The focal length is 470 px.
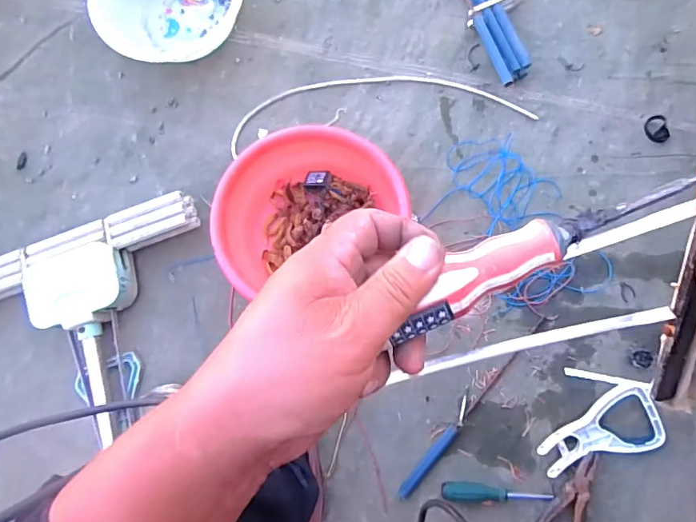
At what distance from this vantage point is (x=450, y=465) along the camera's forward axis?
66.1cm

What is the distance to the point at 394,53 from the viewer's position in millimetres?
749

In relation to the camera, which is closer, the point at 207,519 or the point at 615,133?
the point at 207,519

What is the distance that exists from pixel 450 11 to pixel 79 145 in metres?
0.654

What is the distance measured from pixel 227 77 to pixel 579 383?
0.726 meters

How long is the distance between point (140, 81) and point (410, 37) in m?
0.457

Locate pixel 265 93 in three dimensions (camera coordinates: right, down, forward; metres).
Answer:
(-0.137, -0.283, 0.790)

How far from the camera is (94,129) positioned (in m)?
0.806

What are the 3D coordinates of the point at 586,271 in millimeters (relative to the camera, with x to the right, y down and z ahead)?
(350, 15, 663)

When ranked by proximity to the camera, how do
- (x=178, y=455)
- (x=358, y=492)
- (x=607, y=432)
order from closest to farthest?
1. (x=178, y=455)
2. (x=607, y=432)
3. (x=358, y=492)

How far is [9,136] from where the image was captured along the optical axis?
2.722 feet

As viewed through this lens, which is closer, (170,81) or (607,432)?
(607,432)

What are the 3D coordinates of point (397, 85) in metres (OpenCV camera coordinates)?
(0.080, -0.285, 0.737)

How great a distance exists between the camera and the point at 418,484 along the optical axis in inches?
26.09

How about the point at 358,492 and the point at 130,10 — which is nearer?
the point at 358,492

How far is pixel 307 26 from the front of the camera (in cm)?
77.4

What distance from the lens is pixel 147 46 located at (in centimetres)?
79.5

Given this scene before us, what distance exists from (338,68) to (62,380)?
648 mm

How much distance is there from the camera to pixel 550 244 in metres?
0.222

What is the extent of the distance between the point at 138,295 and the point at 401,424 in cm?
44.0

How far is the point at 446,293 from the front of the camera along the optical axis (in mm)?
225

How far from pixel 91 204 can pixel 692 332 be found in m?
0.834

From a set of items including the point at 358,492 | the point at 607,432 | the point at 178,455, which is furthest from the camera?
the point at 358,492
